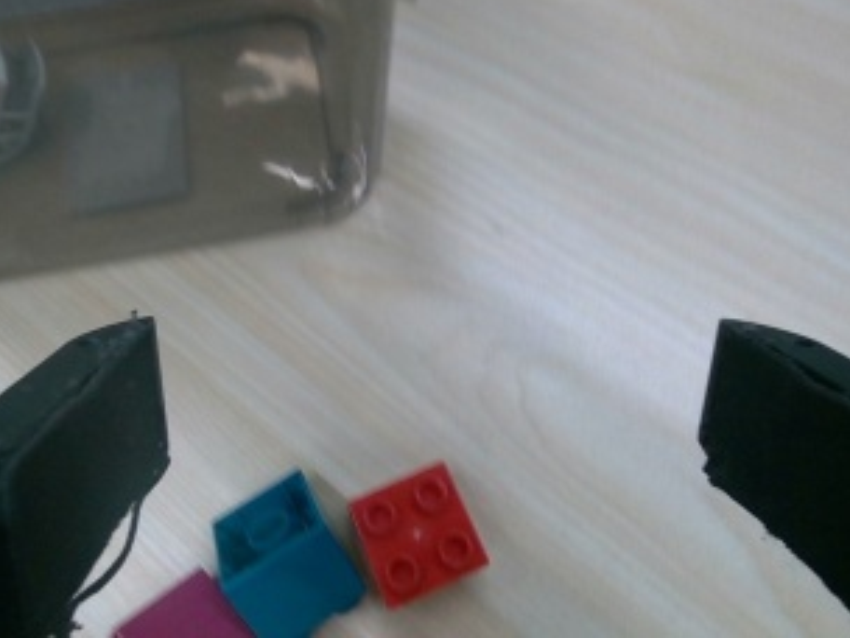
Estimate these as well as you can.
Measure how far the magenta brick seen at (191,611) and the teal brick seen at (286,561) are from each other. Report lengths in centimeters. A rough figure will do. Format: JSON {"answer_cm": 3}
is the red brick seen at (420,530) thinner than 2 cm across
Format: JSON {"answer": false}
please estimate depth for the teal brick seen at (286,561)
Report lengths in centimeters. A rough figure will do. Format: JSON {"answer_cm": 16}
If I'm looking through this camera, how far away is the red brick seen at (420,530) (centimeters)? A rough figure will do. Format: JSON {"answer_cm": 18}
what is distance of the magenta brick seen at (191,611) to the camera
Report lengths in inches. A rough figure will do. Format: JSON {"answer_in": 7}
